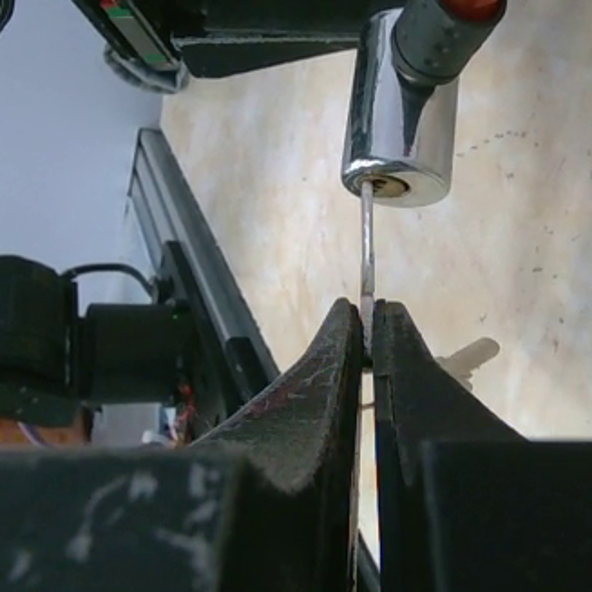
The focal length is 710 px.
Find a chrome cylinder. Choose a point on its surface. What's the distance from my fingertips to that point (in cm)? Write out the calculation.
Where the fingertips would meet: at (376, 312), depth ≈ 14.9 cm
Chrome cylinder: at (401, 124), depth ≈ 15.2 cm
Forward = object depth - fingertip depth = 15.2 - 14.9 = 0.3 cm
Right of the fingertips ≈ 0.5 cm
Down from the fingertips ≈ -4.0 cm
Total distance = sqrt(forward^2 + right^2 + down^2) = sqrt(0.3^2 + 0.5^2 + (-4.0)^2) = 4.0 cm
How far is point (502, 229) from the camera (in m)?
0.201
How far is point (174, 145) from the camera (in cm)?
57.3
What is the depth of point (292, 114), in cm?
34.9
